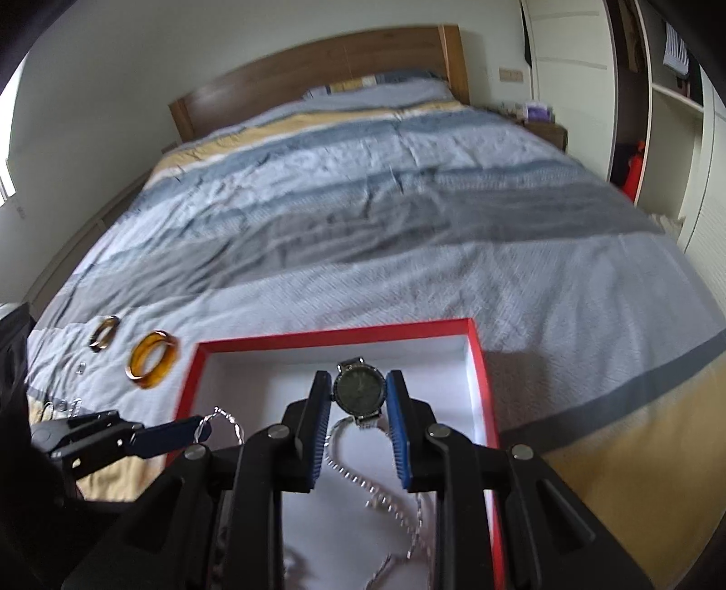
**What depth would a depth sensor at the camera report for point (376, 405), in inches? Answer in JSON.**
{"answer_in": 4.3}

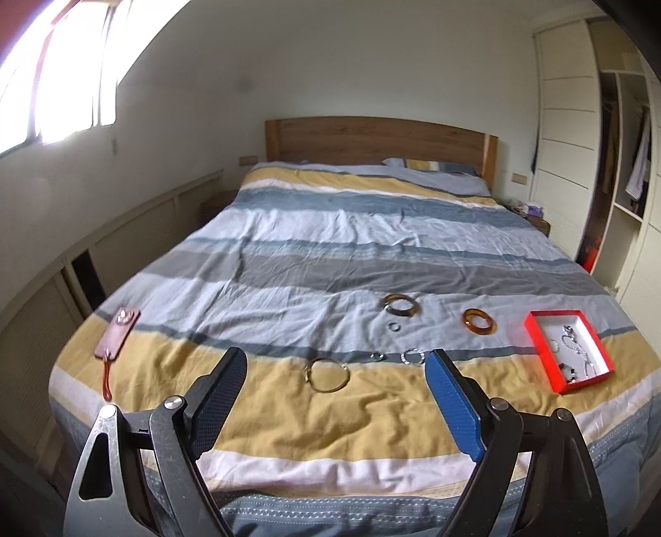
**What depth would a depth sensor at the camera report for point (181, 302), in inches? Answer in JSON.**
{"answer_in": 19.8}

